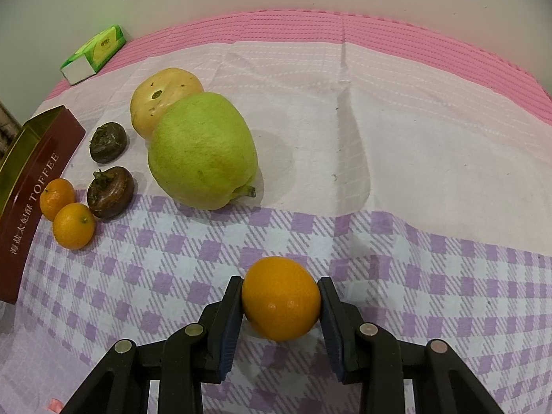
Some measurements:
[request] Which way, right or left in the image, would the dark fruit at (109, 193) be shoved if the green fruit at (201, 150) were pushed straight into it?
[reply] Left.
[request] Suppose a light puff of air blows the dark fruit at (109, 193) slightly toward the camera's right. Do the dark fruit at (109, 193) and the orange at (280, 292) end up closer together or further apart?
[reply] Closer together.
[request] Scrolling through this picture from its lower end, which of the dark fruit at (109, 193) or the orange at (280, 292) do you come across first?
[reply] The orange.
